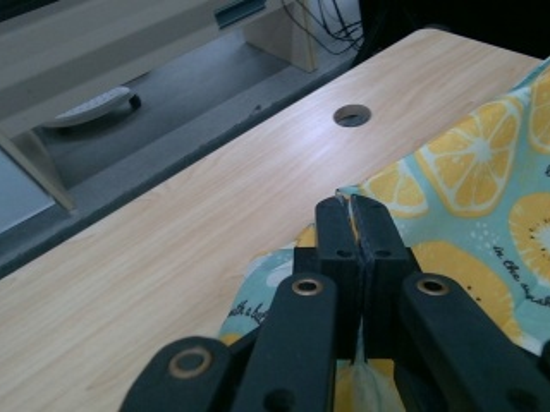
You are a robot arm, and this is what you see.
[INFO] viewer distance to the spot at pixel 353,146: 43.9 centimetres
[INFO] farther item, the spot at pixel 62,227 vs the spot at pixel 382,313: the spot at pixel 62,227
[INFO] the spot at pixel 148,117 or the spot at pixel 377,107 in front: the spot at pixel 377,107
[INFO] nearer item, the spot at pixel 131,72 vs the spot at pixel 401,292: the spot at pixel 401,292
